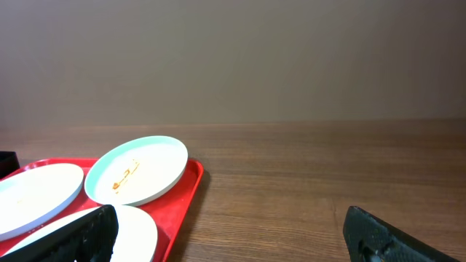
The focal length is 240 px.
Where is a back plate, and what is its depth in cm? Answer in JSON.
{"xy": [137, 169], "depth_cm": 45.1}
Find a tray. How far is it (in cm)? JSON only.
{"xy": [185, 193], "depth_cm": 39.3}
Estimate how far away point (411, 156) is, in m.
0.426
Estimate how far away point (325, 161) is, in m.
0.440
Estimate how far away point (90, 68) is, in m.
0.653
